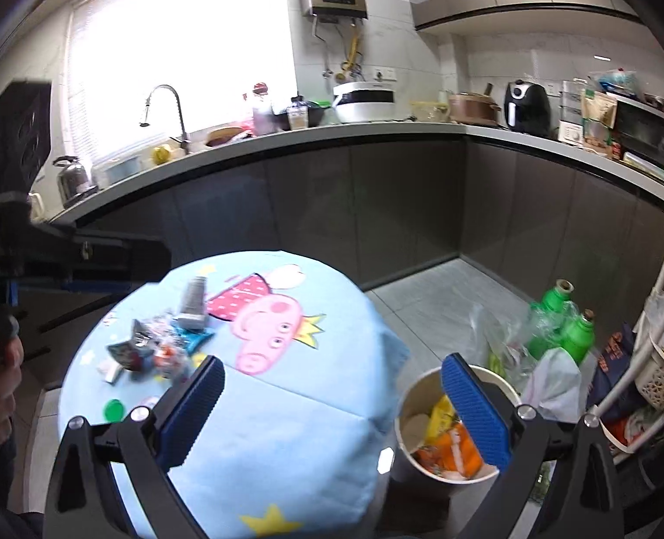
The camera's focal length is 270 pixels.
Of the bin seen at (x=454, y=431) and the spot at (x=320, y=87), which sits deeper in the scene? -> spot at (x=320, y=87)
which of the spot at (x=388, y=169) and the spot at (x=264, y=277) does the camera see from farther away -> spot at (x=388, y=169)
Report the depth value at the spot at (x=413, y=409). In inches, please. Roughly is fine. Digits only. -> 16
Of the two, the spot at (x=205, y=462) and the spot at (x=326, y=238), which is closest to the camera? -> spot at (x=205, y=462)
